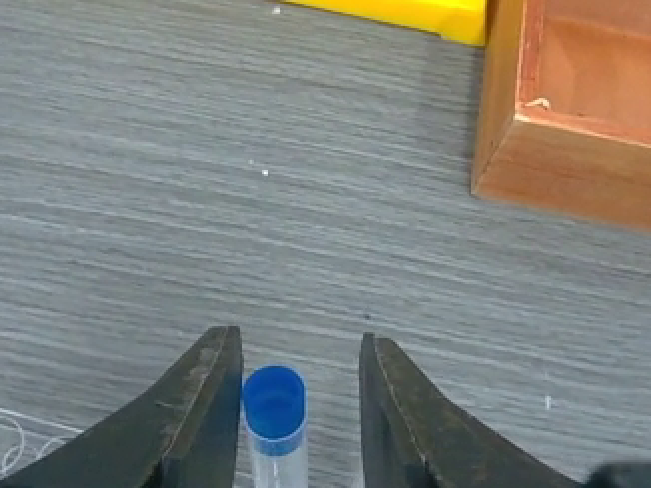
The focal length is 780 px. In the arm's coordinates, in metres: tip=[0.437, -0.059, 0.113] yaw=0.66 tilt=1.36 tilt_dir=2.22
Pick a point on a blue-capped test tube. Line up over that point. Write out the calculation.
Blue-capped test tube: pixel (274, 387)
Spot straight below the gripper: (292, 365)
Offset right in the picture ~ -0.004 m
Offset up in the picture ~ -0.005 m
Picture right, in the arm's axes = (cos(yaw), sin(yaw)) = (cos(0.66), sin(0.66)) = (0.790, 0.613)
Picture up, in the arm's axes = (-sin(yaw), cos(yaw)) = (-0.613, 0.790)
Move = offset right * picture right + offset up * picture up = -0.004 * (0.790, 0.613) + (-0.005) * (-0.613, 0.790) = (0.000, -0.006) m
Goal = tip + move = (0.437, -0.059) + (0.000, -0.006) = (0.437, -0.065) m
Distance to move = sqrt(0.000**2 + (-0.006)**2) = 0.006 m
Lined up to begin with (within 0.02 m)? 0.006 < 0.02, so yes
